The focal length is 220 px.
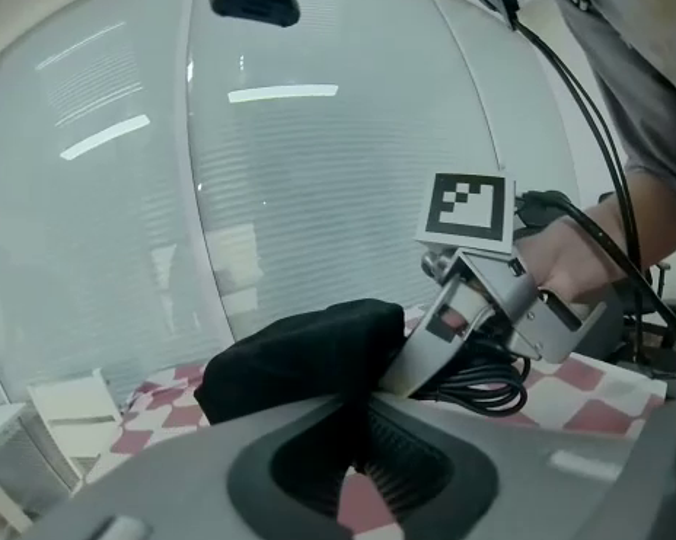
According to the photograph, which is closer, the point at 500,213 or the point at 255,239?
the point at 500,213

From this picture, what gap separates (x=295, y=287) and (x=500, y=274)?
0.500m

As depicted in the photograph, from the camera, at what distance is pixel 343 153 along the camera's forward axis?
1.897 feet

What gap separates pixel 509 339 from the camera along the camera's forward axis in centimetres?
12.5

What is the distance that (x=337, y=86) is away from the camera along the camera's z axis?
55.4 centimetres

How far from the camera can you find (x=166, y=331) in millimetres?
470

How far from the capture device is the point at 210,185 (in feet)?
1.593

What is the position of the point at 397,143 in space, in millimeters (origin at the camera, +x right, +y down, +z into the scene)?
(180, -399, 624)

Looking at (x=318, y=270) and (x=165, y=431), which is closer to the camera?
(x=165, y=431)

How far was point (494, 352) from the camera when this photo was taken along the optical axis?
12.6 cm

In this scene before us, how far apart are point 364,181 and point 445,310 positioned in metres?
0.547

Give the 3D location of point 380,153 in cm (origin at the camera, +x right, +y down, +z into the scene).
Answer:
(12.5, -35.1, 61.1)

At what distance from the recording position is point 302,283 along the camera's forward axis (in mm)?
573

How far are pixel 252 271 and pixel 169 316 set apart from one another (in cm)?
24.4

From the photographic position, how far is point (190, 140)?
1.501 feet

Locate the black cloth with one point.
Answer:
[306,354]

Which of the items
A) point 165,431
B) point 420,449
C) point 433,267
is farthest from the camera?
point 165,431

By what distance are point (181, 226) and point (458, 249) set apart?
572 mm
